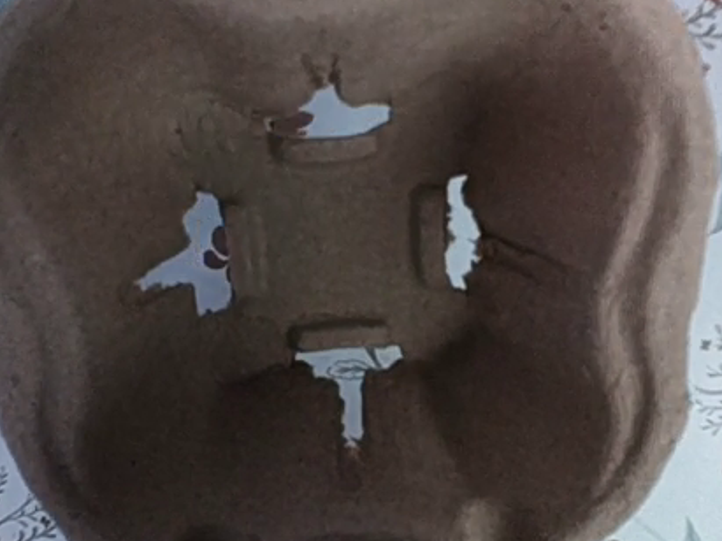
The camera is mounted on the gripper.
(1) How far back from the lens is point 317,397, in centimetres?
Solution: 11.4 cm.
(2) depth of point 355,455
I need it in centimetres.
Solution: It's about 10.0 cm away.
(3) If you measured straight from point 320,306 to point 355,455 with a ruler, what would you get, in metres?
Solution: Best guess: 0.032 m.
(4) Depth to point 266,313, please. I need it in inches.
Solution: The camera is 4.7 in from point 266,313.
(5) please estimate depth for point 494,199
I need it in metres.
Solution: About 0.100 m from the camera.
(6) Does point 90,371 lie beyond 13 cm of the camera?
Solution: No
